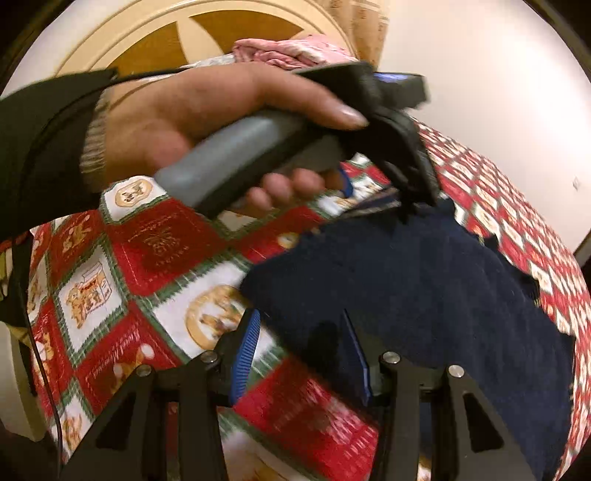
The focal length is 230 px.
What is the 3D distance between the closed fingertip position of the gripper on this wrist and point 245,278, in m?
0.049

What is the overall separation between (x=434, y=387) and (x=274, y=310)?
0.104 metres

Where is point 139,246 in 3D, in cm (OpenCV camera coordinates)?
(-13.9, -0.7, 16.4)

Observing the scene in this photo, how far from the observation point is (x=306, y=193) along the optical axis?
0.137 meters

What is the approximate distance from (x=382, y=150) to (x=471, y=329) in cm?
16.5

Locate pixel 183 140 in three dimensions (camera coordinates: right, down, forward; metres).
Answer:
(-0.062, -0.061, 0.100)

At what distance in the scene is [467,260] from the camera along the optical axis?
19.4 centimetres

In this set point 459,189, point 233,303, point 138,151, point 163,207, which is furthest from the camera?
point 459,189

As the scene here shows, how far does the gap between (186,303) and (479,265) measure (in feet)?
0.931

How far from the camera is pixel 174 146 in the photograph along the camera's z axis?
0.318 ft

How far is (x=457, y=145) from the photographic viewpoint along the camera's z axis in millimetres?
815

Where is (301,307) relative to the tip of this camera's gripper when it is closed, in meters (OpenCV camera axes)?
(0.002, -0.003, 0.015)

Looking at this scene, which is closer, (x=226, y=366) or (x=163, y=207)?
(x=226, y=366)

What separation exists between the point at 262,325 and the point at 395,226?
150 mm

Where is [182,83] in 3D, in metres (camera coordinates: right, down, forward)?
(-0.061, -0.090, 0.082)

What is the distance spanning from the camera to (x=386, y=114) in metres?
0.111

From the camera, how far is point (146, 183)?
22.0 centimetres

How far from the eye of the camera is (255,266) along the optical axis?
0.157 meters

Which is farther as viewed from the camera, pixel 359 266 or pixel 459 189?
pixel 459 189

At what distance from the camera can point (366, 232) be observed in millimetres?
188

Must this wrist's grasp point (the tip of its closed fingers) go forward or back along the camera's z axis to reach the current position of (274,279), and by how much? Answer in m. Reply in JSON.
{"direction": "forward", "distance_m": 0.023}

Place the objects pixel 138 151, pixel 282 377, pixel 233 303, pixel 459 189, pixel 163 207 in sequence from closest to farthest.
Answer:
pixel 138 151, pixel 282 377, pixel 233 303, pixel 163 207, pixel 459 189

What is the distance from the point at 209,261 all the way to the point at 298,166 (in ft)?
0.326

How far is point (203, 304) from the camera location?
0.146m

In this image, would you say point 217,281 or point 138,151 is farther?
point 217,281

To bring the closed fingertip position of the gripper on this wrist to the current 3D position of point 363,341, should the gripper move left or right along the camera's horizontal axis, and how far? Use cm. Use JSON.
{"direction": "right", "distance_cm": 2.6}

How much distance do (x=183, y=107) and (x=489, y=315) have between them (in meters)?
0.288
